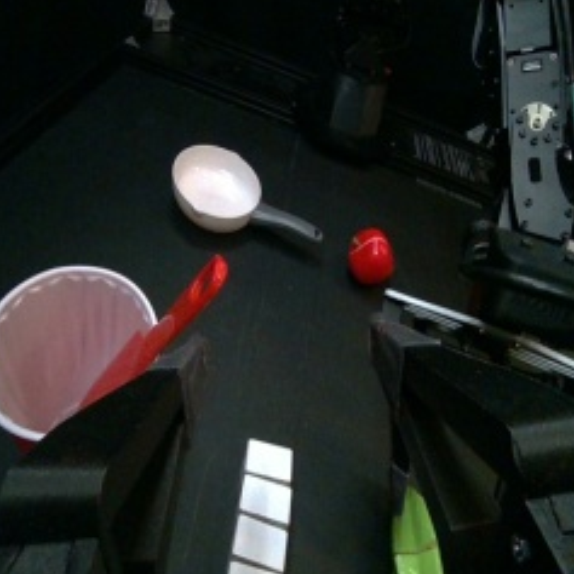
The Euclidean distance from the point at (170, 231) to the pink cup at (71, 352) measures 21.9cm.
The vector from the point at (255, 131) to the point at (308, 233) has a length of 22.6cm.
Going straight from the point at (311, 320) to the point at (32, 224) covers 33.3cm.
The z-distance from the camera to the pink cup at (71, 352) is 27.6cm.
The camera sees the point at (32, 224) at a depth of 42.9cm.
